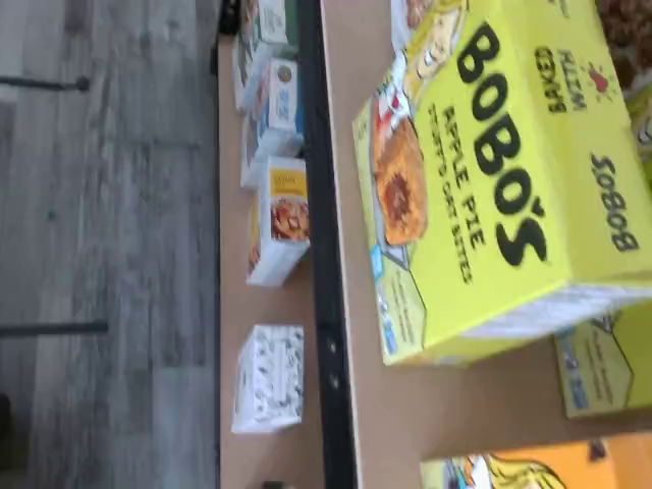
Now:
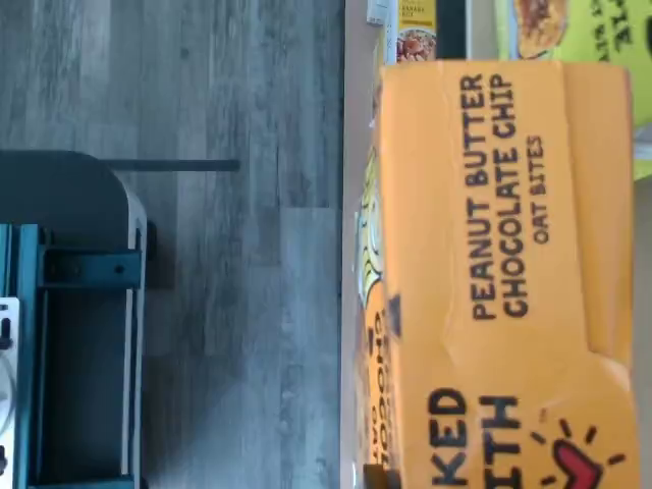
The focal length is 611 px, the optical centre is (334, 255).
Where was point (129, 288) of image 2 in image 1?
out of view
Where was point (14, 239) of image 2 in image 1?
out of view
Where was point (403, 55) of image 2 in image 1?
[278, 221]
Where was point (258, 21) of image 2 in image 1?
[131, 185]
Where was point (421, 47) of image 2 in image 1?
[293, 212]
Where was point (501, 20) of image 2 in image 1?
[368, 210]
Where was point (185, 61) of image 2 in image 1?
[53, 224]
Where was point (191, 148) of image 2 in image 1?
[54, 310]
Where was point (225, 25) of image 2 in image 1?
[97, 189]
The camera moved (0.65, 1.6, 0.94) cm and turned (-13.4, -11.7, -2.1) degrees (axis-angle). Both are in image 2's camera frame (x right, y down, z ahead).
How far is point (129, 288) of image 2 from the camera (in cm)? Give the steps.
Same point in image 1: out of view, so can't triangulate
Depth ≈ 66.2 cm
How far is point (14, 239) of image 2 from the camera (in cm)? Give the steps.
Same point in image 1: out of view, so can't triangulate
Depth ≈ 60.8 cm
